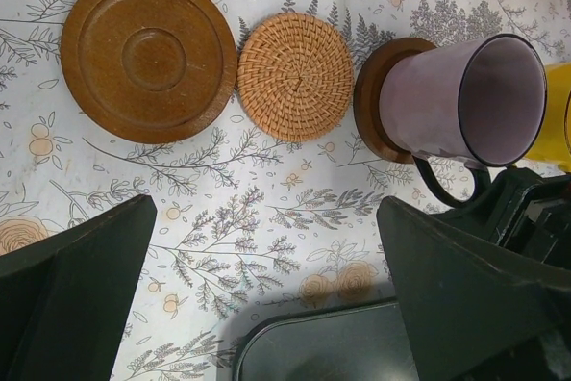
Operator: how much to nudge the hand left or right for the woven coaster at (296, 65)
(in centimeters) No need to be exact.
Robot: 2 right
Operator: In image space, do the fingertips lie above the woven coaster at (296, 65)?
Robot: No
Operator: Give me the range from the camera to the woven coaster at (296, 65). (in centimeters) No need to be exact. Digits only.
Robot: 28
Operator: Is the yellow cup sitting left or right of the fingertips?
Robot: right
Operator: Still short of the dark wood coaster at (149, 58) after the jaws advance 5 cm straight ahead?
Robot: Yes
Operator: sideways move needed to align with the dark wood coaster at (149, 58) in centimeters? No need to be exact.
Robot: 8 left
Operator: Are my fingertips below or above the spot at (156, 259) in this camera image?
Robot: Above
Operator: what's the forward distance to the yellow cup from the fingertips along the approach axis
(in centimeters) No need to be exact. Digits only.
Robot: 11
